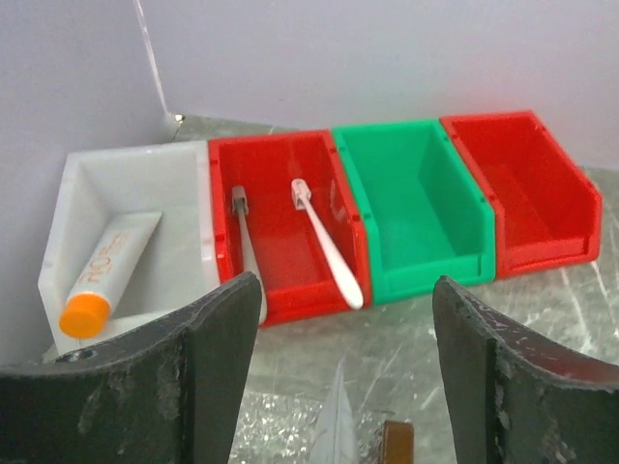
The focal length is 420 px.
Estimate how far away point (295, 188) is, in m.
0.444
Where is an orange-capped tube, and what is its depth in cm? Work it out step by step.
Position in the image: (97, 292)
Edge pixels: (89, 261), (128, 280)
Span in pixels = sqrt((128 - 89)^2 + (280 - 261)^2) = 43 px
Physical span: about 3.3 cm
Distance from the camera = focal length * physical span / span in pixels = 420 * 3.3 / 43 = 32.2 cm
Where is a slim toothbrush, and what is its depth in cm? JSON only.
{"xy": [341, 275], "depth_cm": 34.7}
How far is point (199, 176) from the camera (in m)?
0.369
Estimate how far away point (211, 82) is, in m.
0.522
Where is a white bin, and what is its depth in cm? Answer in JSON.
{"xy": [142, 178], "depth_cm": 39.7}
